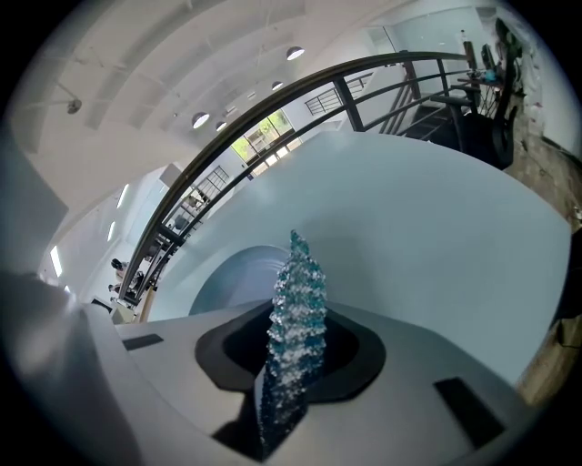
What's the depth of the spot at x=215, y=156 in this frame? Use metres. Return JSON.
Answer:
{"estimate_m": 0.593}
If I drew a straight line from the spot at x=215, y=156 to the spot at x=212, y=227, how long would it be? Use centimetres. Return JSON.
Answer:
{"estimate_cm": 38.2}
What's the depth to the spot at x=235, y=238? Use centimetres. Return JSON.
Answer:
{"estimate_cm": 33.8}
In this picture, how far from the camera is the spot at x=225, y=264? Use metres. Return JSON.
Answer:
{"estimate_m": 0.219}
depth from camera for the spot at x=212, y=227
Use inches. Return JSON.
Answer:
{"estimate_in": 20.5}
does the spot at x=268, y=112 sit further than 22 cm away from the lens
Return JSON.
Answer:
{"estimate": true}
